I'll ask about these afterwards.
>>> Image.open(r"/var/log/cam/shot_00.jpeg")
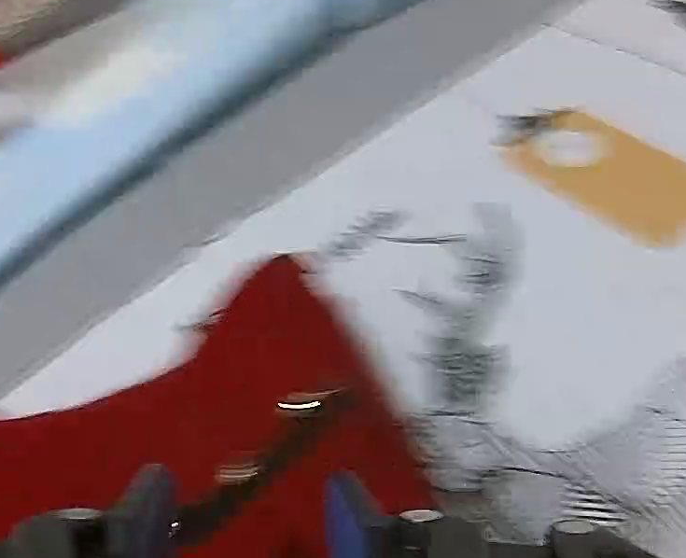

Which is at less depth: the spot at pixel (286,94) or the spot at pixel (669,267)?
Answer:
The spot at pixel (669,267), by the look of it.
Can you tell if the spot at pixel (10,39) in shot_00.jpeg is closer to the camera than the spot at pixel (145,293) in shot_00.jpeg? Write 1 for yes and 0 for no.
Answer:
0
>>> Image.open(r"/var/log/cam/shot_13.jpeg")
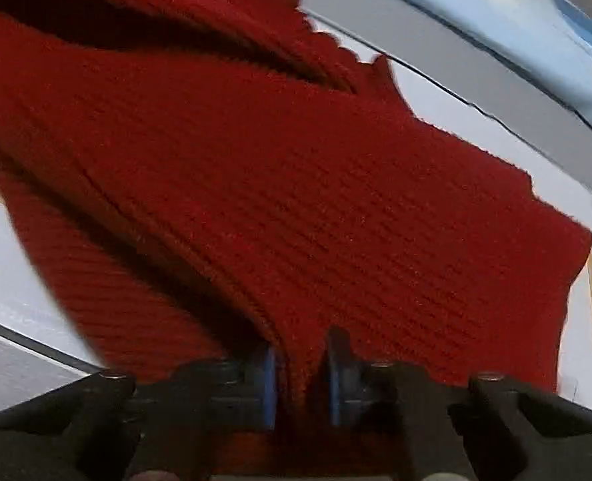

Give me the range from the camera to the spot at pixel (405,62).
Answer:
About 43.5 cm.
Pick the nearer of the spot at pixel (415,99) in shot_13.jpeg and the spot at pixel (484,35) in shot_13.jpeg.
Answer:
Looks like the spot at pixel (415,99) in shot_13.jpeg.
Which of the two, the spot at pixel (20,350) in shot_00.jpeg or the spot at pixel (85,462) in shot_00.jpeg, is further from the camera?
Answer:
The spot at pixel (20,350) in shot_00.jpeg sits farther back.
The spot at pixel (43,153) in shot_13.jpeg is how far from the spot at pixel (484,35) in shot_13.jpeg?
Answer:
It's about 49.2 cm.
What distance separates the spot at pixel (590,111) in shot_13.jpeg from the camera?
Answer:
Roughly 55.8 cm.
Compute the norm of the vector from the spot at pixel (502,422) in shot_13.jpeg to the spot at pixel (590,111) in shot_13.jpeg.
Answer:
approx 63.0 cm
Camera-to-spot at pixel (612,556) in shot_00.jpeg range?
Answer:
The depth is 8.4 cm.
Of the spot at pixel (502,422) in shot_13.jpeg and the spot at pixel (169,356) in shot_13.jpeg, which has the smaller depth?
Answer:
Closer: the spot at pixel (502,422) in shot_13.jpeg
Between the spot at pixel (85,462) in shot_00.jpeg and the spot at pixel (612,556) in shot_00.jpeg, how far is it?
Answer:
Somewhere around 24.7 cm.
